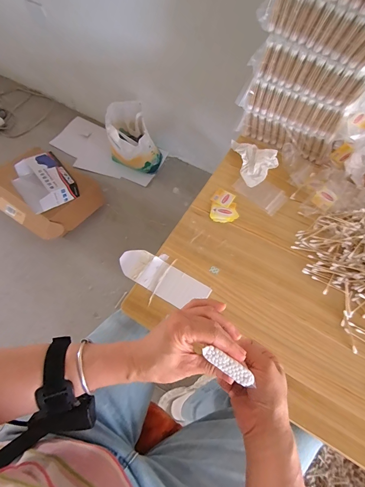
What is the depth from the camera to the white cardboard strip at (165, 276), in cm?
56.5
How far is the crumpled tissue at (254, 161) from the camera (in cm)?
68.5
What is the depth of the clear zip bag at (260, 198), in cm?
66.9
